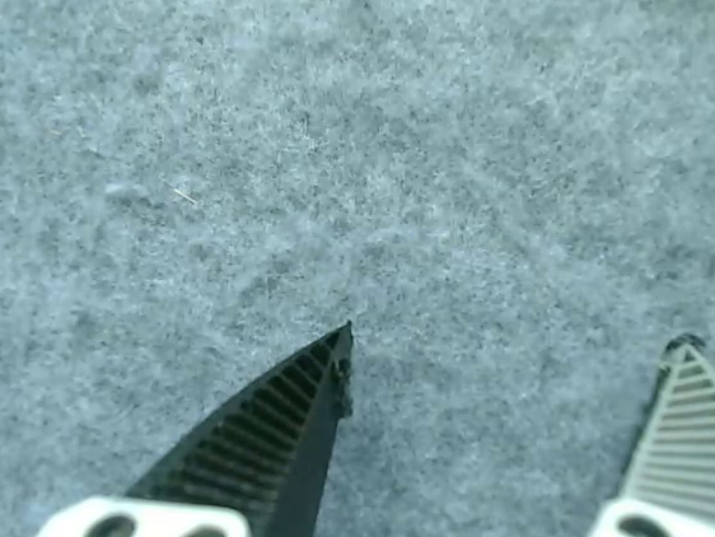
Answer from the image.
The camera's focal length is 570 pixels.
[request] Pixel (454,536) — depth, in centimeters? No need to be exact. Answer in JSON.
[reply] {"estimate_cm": 13}
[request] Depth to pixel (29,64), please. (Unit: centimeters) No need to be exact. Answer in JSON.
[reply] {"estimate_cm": 15}
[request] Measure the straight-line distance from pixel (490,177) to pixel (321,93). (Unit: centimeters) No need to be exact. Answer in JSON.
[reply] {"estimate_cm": 5}
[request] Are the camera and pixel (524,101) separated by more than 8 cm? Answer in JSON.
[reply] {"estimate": true}
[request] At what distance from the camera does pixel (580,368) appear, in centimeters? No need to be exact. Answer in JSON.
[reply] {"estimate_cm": 13}
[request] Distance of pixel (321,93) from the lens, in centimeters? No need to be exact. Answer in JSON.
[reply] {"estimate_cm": 14}
